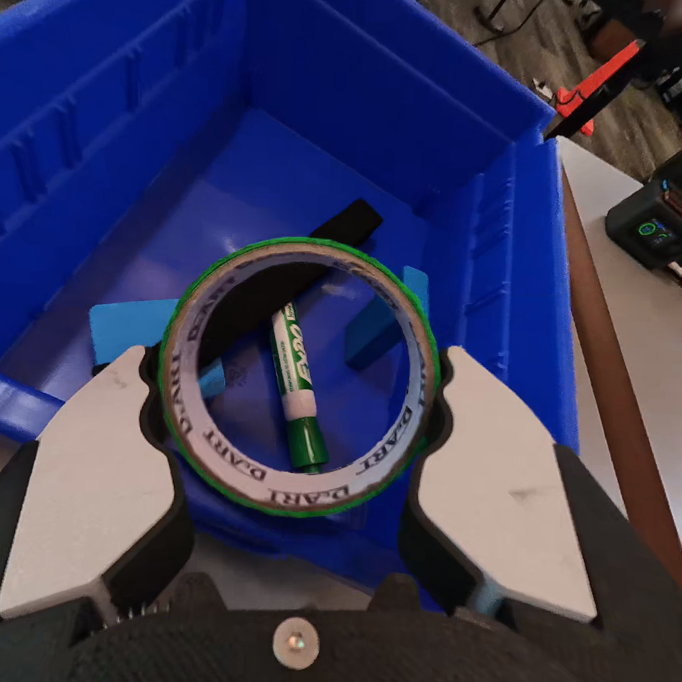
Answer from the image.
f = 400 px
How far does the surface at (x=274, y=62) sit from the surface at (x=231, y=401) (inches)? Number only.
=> 9.3
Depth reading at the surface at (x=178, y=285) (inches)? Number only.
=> 8.2
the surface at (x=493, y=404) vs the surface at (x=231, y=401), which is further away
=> surface at (x=231, y=401)
